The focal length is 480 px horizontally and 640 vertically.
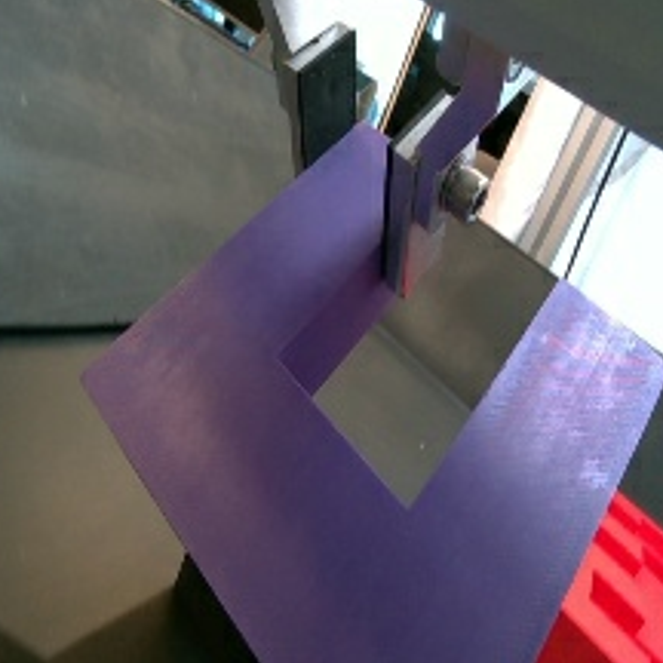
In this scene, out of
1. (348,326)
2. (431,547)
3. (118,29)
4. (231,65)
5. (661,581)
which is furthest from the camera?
(231,65)

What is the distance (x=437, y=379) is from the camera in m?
0.565

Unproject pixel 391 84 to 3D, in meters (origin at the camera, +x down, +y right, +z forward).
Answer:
(-1.115, 0.361, 2.848)

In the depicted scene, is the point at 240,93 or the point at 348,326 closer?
the point at 348,326

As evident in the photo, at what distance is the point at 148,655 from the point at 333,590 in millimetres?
83

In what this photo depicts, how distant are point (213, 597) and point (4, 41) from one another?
267 mm

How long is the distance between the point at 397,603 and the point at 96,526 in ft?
0.458

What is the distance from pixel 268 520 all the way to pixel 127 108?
288 millimetres

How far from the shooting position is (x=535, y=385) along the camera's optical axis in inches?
6.16

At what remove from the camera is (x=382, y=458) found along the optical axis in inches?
14.53

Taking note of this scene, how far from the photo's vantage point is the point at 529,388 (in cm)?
15.6

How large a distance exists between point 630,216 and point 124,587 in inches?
25.44

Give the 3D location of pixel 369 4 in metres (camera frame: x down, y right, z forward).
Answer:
(-1.527, 0.239, 2.935)

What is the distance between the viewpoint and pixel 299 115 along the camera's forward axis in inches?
7.86

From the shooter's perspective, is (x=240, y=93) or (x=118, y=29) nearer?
(x=118, y=29)

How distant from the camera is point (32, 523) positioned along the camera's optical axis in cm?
19.0

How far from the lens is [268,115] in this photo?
489mm

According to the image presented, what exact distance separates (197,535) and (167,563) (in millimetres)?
83

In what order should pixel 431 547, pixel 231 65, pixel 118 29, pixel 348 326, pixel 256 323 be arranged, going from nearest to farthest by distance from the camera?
pixel 431 547 < pixel 256 323 < pixel 348 326 < pixel 118 29 < pixel 231 65

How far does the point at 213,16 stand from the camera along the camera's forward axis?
295.6cm

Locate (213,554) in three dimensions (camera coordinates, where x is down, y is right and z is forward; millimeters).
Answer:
(47, -33, 136)

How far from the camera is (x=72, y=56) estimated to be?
0.312 m

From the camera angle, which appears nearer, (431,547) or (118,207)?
(431,547)
